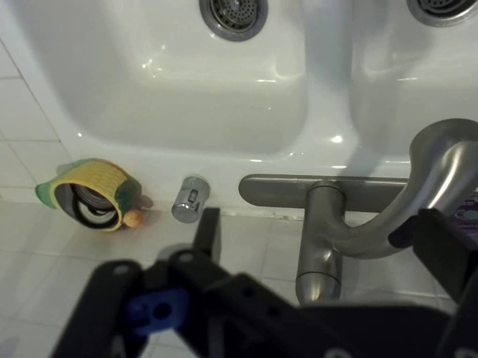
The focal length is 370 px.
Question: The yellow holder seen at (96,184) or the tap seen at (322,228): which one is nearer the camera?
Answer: The tap.

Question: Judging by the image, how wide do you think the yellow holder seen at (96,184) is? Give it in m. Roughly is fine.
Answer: 0.14 m.

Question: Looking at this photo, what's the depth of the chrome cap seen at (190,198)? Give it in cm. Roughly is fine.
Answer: 52 cm.

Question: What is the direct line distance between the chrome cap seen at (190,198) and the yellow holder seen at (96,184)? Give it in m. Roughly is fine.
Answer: 0.14 m.

